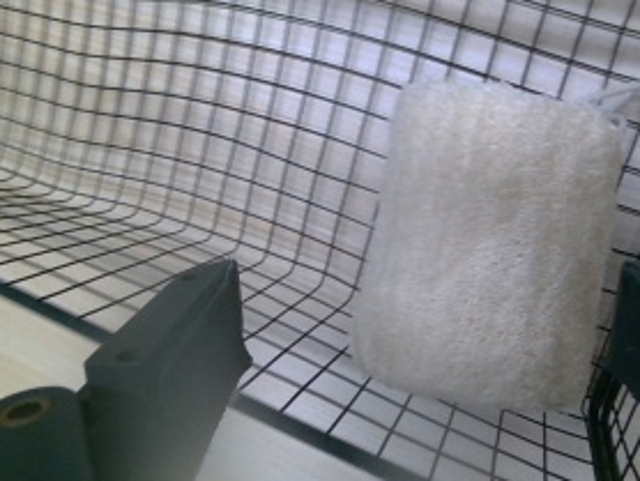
Where would the pale loofah sponge land, bottom or top, once the image is given a quarter-turn counterclockwise?
1: bottom
2: top
2
Should a rope on the pale loofah sponge be pulled rightwards to centre it in the frame?
1: yes
2: no
2
